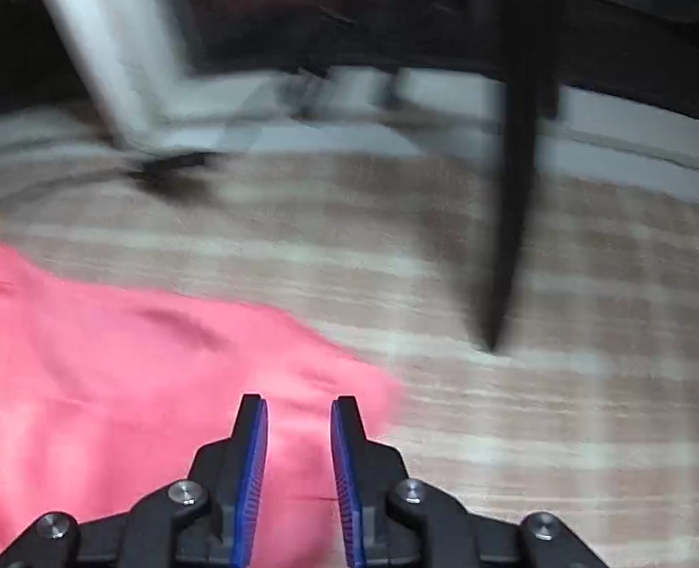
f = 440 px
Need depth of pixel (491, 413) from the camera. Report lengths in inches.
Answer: 6.3 in
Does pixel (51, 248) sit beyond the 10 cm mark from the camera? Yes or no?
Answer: yes
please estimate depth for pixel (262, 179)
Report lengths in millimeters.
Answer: 246 mm
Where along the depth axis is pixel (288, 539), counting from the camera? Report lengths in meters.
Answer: 0.132 m
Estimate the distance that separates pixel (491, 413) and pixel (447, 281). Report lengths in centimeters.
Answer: 6.3 cm
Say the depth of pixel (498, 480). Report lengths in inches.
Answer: 5.7 in
